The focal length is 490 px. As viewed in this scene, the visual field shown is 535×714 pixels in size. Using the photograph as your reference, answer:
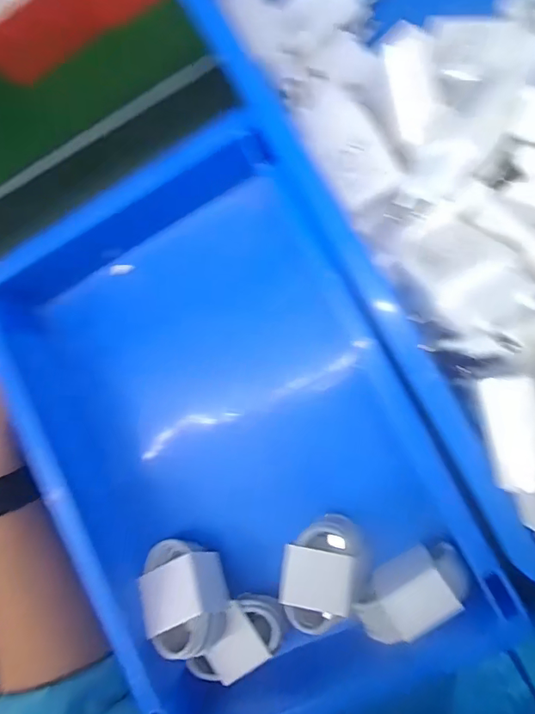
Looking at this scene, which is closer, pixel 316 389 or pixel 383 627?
pixel 383 627

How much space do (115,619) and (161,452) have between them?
0.110 m

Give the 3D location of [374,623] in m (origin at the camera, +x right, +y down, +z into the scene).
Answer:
(0.059, 0.148, 0.270)

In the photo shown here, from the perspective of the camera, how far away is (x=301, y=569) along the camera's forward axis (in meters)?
0.287

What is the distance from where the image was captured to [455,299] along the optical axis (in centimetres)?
19.7

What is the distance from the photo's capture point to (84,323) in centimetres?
33.0

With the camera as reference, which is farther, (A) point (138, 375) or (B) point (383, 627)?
(A) point (138, 375)

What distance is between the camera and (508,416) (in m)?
0.197

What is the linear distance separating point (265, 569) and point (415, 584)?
108mm

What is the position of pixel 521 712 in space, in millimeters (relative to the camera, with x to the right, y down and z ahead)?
(118, 166, 227)

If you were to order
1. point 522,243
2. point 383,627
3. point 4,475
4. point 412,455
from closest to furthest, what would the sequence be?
point 522,243 < point 383,627 < point 4,475 < point 412,455

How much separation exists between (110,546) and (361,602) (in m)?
0.152

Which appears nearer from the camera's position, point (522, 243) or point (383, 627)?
point (522, 243)

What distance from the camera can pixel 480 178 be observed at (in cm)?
23.2

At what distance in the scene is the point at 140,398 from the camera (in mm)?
355

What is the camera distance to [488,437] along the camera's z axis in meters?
0.203

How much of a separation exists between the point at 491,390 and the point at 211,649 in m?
0.221

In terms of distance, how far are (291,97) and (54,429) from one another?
238 millimetres

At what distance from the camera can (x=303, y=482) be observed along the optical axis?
14.73 inches

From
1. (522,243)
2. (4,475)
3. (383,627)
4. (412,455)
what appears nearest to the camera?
(522,243)

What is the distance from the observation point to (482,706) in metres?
0.245

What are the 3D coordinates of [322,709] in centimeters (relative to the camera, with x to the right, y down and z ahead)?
(3.3, 20.8, 28.7)

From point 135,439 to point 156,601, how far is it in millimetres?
106
